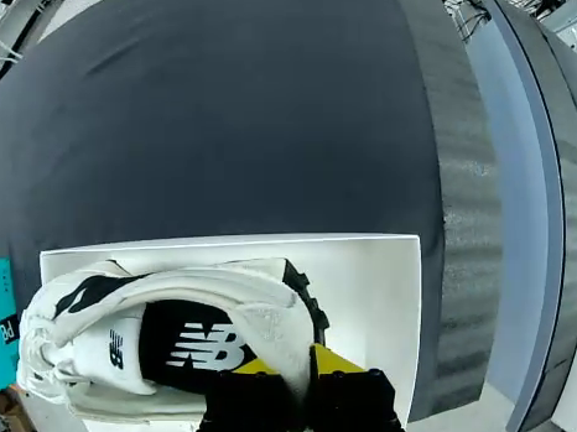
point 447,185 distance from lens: 321mm.
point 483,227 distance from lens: 316mm.
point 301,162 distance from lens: 328mm.
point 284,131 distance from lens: 331mm.
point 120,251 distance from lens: 184mm.
